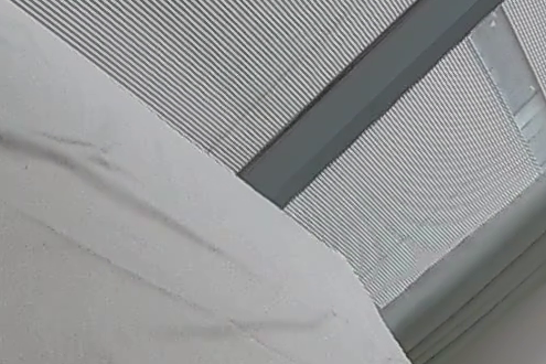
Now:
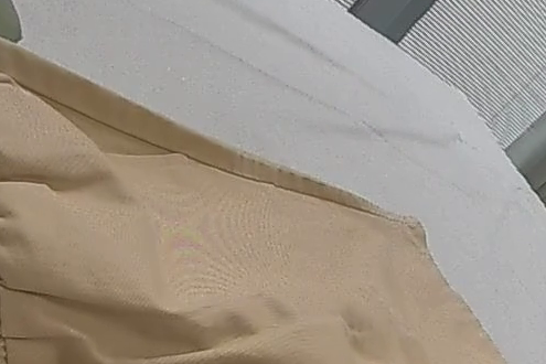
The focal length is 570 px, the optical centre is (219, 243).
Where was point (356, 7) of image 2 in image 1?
[249, 169]
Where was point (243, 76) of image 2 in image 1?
[109, 277]
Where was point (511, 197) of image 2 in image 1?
out of view
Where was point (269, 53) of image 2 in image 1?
[143, 243]
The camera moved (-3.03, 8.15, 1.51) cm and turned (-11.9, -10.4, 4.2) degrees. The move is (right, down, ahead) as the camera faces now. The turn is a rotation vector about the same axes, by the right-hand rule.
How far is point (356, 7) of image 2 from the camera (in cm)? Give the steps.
Same point in image 1: (249, 169)
Lens distortion: too large to triangulate
Depth ≈ 144.2 cm
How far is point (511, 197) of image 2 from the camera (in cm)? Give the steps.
Same point in image 1: out of view, so can't triangulate
Depth ≈ 99.4 cm
